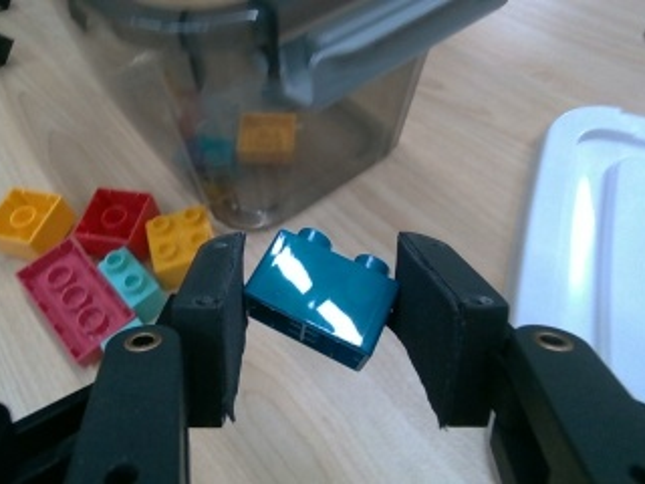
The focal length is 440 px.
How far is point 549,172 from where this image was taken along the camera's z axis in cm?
24.6

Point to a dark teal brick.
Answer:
(323, 295)

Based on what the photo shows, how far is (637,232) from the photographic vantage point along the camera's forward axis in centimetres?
22.7

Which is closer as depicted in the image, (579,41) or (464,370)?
(464,370)

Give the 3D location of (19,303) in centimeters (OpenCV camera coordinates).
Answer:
(-15.3, 3.1, 20.8)

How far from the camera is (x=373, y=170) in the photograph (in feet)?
0.854

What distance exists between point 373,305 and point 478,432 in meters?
0.117

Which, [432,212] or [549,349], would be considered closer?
[549,349]

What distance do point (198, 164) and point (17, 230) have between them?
0.367 feet

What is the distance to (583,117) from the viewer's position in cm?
27.0

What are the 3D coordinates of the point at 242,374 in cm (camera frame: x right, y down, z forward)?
(-3.5, 5.8, 19.0)

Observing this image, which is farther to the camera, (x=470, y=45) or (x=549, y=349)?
(x=470, y=45)

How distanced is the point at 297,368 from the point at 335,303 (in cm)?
10.8

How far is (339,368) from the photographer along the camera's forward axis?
19.3 cm

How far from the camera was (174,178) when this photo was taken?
0.256 meters

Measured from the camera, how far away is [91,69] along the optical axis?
31.7 cm

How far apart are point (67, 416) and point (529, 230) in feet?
0.710

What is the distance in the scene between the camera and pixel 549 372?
0.063 m
